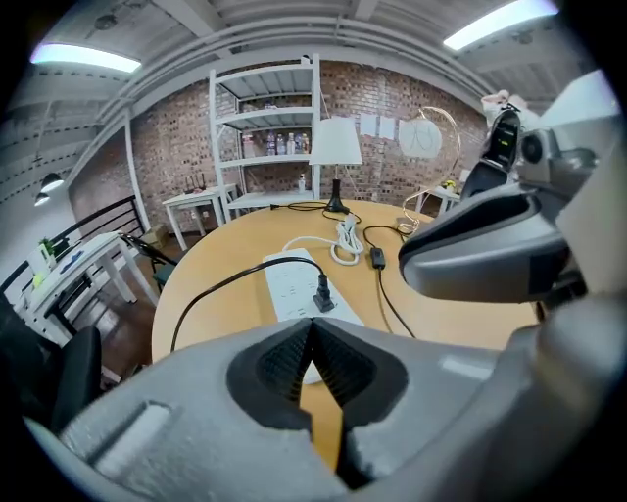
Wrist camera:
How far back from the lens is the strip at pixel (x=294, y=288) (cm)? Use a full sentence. Measured from the camera, the strip at pixel (x=294, y=288) is 21.5cm away.
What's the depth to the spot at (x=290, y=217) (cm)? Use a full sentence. The spot at (x=290, y=217) is at a depth of 57.1cm.
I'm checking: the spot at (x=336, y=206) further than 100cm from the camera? No.
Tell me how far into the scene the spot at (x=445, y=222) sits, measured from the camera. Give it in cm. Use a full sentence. In camera coordinates, the spot at (x=445, y=222) has a depth of 8.1cm.
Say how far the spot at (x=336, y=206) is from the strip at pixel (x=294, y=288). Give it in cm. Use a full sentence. The Euclidean distance from the spot at (x=336, y=206) to the strip at pixel (x=294, y=288) measures 48.5cm.
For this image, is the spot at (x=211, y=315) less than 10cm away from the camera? No.
